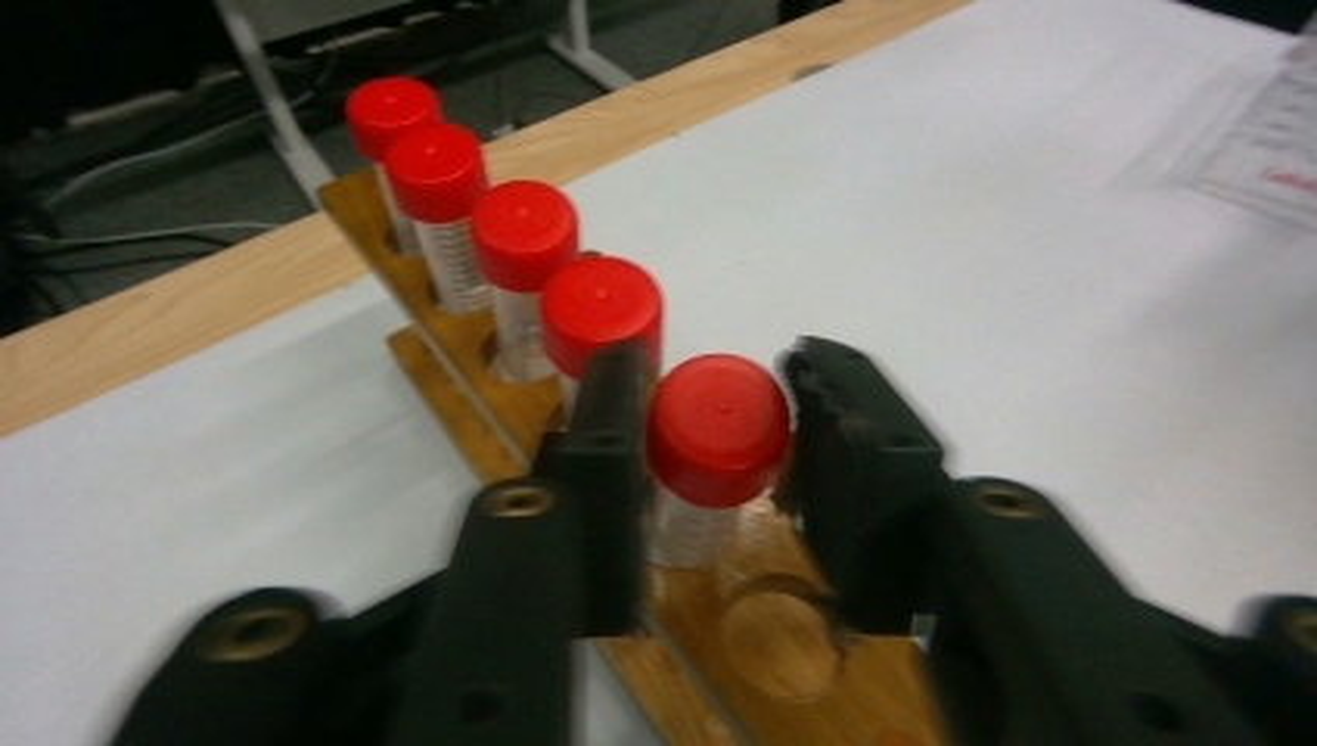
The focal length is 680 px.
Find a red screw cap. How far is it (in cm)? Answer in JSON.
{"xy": [396, 101], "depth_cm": 15.9}
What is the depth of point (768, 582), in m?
0.128
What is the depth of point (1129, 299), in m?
0.299
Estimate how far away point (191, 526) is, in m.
0.235
